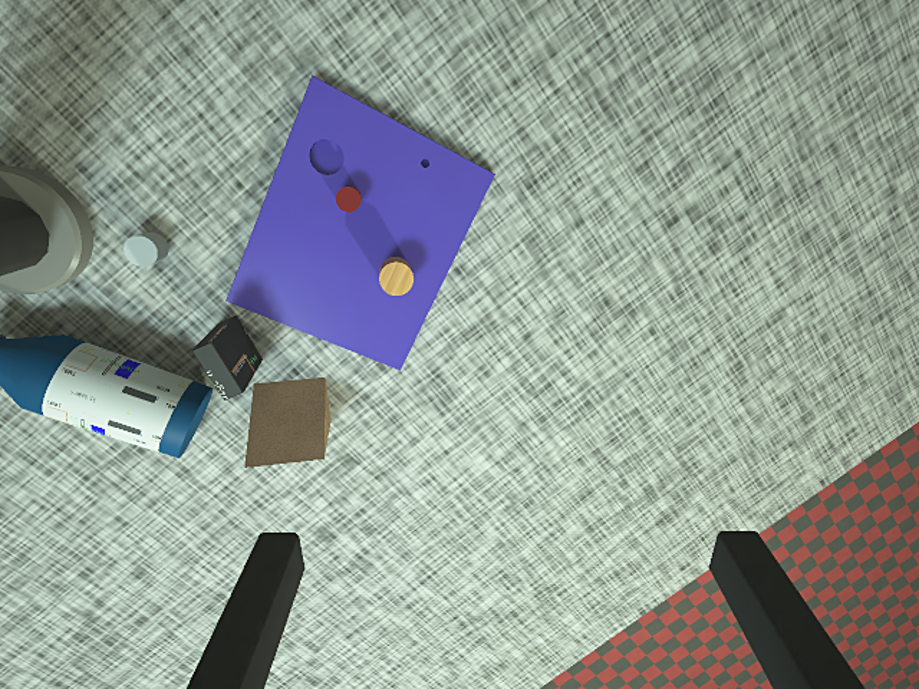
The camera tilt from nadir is 21°.
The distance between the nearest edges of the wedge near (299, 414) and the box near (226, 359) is 1.7 centimetres.
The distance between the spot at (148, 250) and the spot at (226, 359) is 10.1 centimetres.
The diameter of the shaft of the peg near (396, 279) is 2.7 centimetres.
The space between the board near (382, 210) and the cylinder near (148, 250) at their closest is 5.2 centimetres.
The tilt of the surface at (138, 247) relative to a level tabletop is 0°.
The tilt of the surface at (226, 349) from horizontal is 89°.
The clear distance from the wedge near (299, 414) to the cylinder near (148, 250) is 12.1 centimetres.
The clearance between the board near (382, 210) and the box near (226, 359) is 1.0 centimetres.
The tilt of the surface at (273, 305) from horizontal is 0°.
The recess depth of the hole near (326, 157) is 0.5 centimetres.
